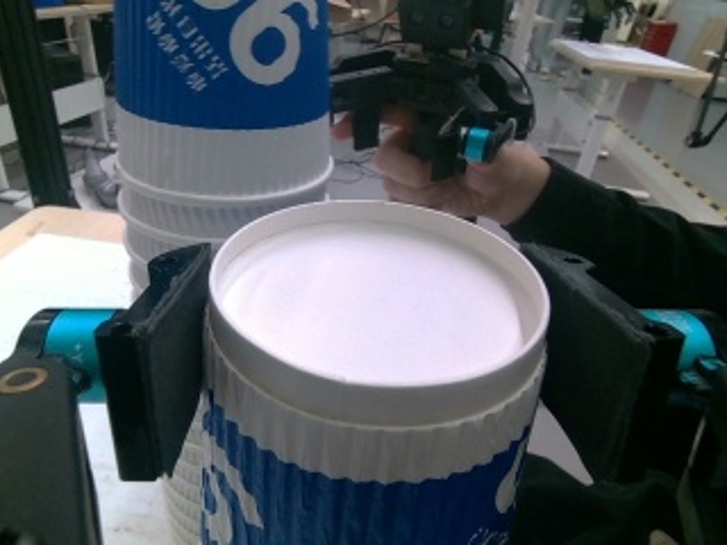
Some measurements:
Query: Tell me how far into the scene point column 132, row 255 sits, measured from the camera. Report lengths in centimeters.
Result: 17.0 cm
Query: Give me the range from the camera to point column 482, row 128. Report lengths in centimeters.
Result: 25.1 cm
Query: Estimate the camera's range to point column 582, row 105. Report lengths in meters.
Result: 2.836 m
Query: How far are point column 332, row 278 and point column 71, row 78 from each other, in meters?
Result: 2.815 m
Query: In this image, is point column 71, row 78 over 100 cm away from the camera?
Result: yes
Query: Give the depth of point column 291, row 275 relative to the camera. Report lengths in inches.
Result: 3.3 in
